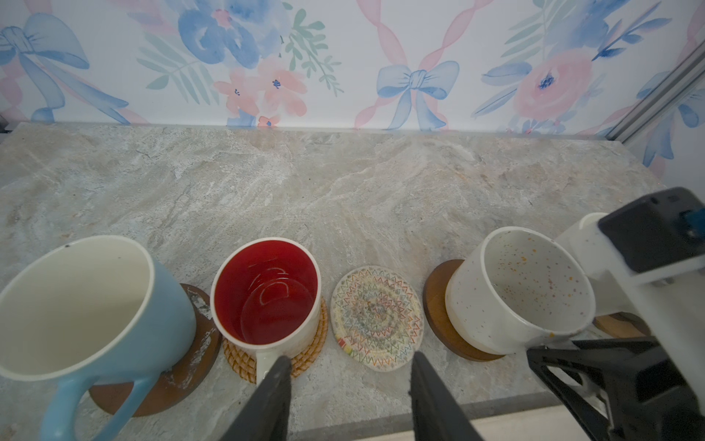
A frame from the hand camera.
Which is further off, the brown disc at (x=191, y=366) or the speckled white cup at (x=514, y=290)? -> I think the speckled white cup.
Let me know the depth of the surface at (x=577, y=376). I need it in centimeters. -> It's 18.3 cm away.
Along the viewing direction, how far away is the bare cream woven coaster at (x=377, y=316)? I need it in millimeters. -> The bare cream woven coaster at (x=377, y=316) sits about 271 mm away.
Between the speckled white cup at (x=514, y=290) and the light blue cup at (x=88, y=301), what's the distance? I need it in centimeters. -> approx 38.8 cm
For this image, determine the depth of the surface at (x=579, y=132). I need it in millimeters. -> Depth: 559 mm.
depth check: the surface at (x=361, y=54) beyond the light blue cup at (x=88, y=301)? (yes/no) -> Yes.
